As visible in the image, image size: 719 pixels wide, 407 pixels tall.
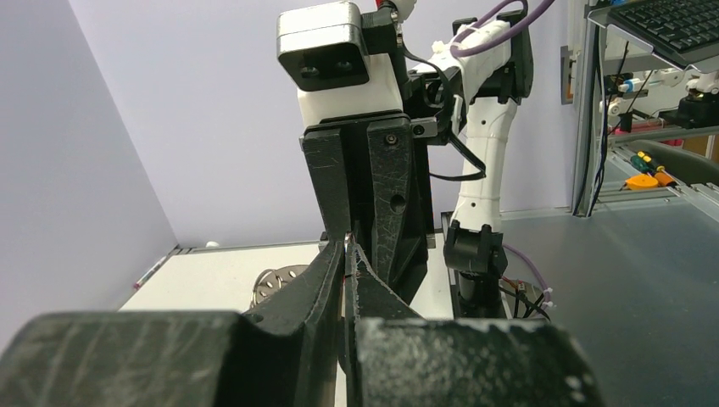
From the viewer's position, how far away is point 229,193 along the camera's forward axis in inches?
37.61

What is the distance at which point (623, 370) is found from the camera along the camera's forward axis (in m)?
0.46

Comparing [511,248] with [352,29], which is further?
[511,248]

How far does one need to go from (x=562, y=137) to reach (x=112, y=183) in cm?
101.9

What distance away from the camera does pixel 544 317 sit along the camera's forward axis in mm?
557

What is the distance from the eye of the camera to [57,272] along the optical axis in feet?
2.35

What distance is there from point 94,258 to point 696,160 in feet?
4.79

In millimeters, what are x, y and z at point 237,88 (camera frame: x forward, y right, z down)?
(828, -271, -271)

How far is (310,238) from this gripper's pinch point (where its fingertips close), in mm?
839

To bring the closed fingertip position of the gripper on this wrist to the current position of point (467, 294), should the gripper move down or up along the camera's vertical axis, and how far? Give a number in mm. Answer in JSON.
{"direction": "down", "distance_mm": 121}

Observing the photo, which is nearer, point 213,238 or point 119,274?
point 119,274

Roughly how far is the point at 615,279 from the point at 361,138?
23.98 inches

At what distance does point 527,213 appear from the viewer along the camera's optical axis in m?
0.84

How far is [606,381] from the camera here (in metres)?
0.46

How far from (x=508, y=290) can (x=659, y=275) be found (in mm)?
243

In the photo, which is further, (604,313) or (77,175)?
(77,175)

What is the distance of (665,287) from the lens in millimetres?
572

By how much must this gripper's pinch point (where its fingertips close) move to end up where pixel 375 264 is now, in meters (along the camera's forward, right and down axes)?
(0.042, 0.014, 0.012)

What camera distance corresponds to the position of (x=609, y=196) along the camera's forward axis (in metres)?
0.84

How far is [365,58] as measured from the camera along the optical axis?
181 mm

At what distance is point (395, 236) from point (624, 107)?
4.286 ft

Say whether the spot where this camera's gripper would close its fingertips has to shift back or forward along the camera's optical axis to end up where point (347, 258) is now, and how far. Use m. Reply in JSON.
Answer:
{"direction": "back", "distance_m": 0.020}

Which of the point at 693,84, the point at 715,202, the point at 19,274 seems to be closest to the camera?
the point at 19,274

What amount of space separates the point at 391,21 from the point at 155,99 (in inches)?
34.38

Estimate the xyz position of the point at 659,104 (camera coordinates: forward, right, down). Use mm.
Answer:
(1176, 979, -335)

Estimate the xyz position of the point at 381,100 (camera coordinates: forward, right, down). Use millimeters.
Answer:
(202, 13, -59)

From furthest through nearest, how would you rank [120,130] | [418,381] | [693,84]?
1. [693,84]
2. [120,130]
3. [418,381]
